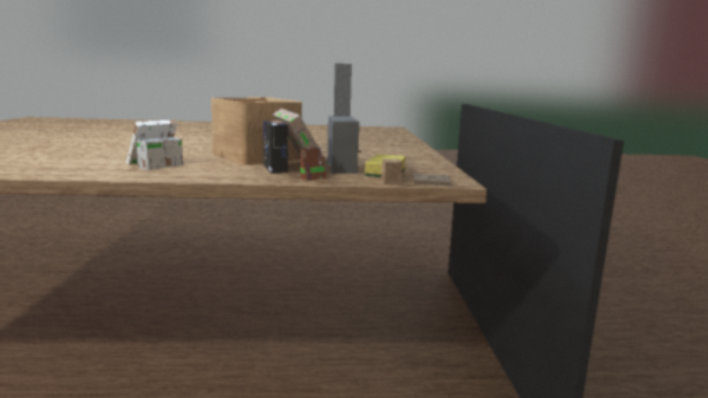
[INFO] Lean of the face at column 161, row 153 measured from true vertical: 0°
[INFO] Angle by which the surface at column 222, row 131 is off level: 90°
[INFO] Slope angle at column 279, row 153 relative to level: 90°
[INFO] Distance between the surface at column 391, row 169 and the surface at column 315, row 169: 15.4 centimetres
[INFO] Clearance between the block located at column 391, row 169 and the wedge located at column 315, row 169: 11.2 centimetres
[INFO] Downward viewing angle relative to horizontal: 15°
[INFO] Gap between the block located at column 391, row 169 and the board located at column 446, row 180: 2.7 centimetres
